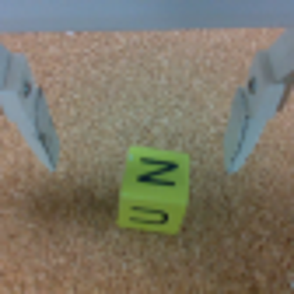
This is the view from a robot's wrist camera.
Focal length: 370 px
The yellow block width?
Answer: 0.032 m.
